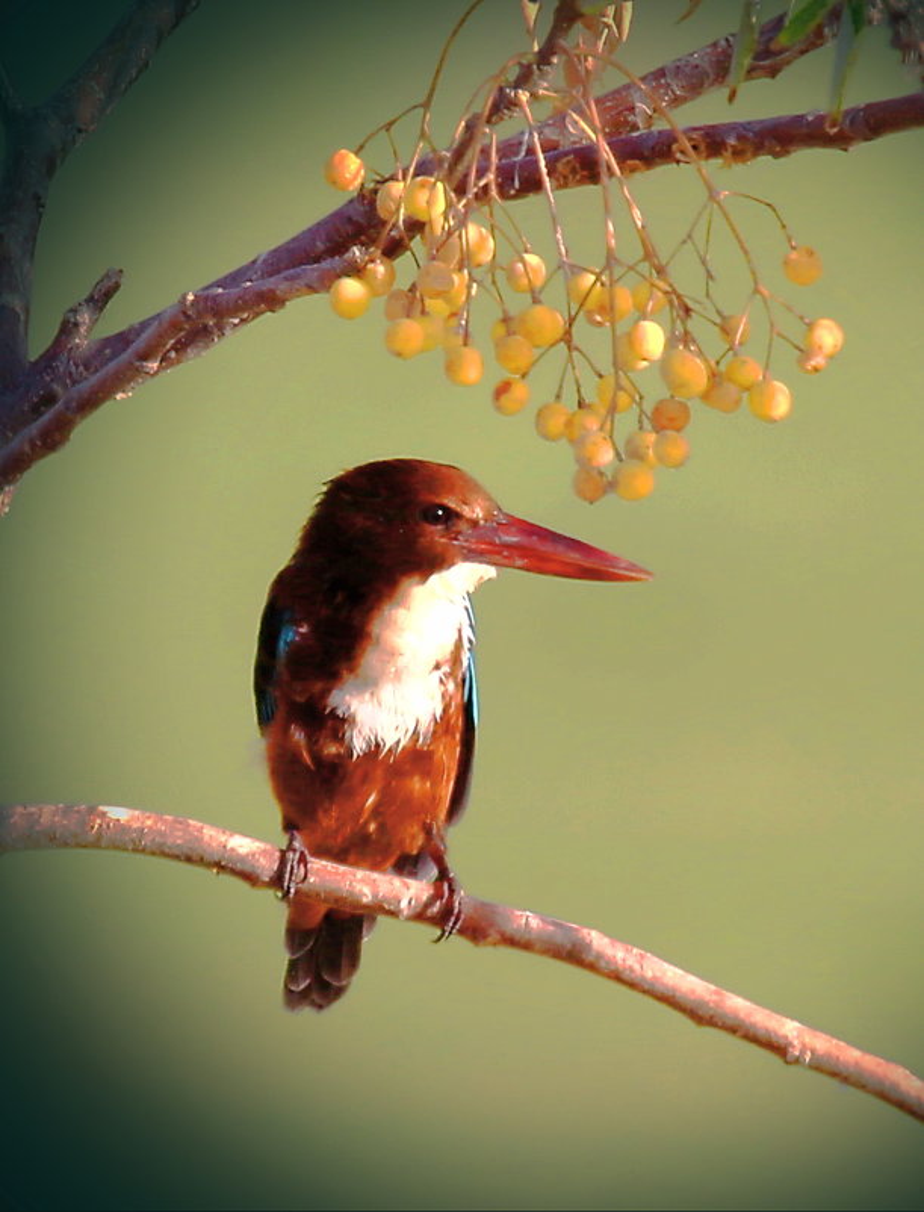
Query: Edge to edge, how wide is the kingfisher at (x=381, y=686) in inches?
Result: My estimate is 2.9 inches.
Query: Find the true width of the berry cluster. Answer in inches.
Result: 5.2 inches or so.
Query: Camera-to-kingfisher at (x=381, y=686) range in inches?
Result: 27.0 inches, roughly.
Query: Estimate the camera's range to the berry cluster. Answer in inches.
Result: About 21.7 inches from the camera.
